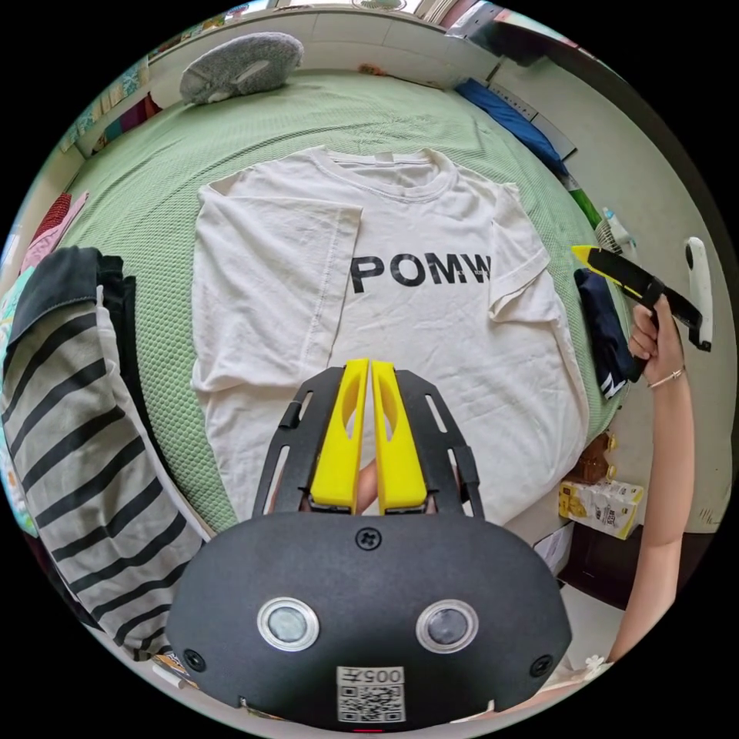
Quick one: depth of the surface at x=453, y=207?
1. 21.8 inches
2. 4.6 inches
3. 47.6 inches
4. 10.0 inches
4
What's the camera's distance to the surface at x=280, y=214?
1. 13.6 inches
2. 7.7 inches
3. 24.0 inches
2
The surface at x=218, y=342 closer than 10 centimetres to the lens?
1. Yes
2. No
2
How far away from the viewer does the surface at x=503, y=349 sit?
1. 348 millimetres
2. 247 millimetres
2
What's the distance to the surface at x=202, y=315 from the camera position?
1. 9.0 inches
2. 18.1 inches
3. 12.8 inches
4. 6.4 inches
4
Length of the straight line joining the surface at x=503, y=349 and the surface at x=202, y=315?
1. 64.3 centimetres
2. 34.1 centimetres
2
